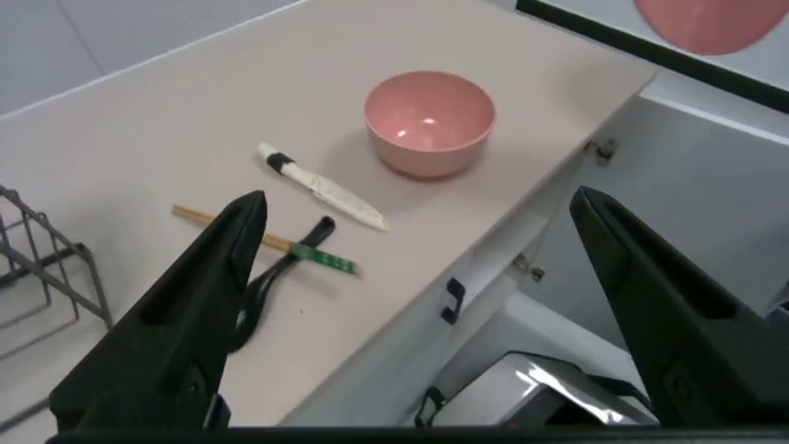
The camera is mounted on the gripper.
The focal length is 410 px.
Would you say the black handle seen at (x=255, y=294) or the pink bowl is farther from the camera?
1. the black handle
2. the pink bowl
Answer:
2. the pink bowl
From this photo, how wide is the pink bowl?
1. 5.7 inches
2. 9.4 inches
3. 25.4 inches
4. 15.4 inches
Answer:
1. 5.7 inches
